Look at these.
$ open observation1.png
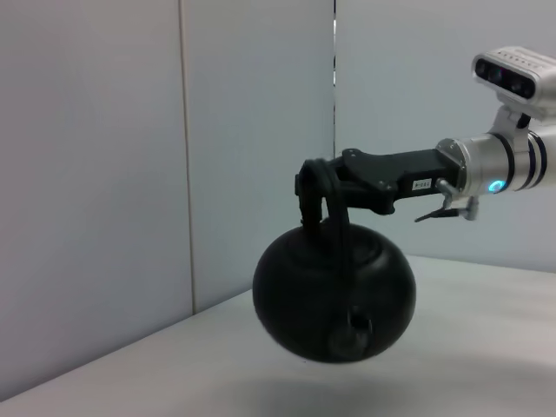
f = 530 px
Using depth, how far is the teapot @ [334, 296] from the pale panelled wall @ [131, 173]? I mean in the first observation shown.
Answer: About 294 mm
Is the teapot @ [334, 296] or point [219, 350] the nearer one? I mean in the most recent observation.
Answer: The teapot @ [334, 296]
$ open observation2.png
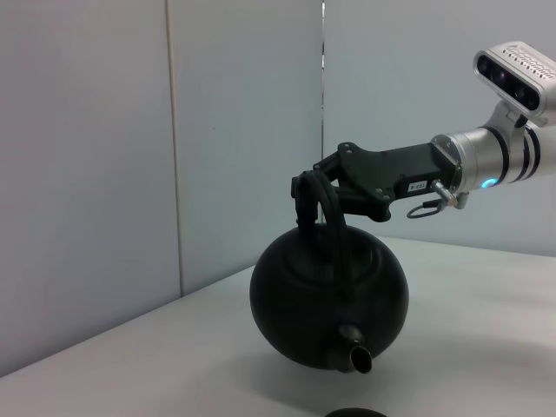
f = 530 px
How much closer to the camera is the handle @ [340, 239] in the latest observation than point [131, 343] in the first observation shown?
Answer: 213 mm
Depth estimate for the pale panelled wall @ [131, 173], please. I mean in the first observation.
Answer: About 570 mm
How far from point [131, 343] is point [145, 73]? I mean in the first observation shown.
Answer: About 298 mm
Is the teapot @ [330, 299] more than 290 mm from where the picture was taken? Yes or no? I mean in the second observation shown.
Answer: Yes
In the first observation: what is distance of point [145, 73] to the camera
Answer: About 573 mm
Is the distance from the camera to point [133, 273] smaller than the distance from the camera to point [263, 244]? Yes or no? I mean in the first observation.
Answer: Yes
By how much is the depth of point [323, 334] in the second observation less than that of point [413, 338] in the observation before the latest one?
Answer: 197 mm
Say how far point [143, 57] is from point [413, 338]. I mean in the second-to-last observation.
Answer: About 419 mm
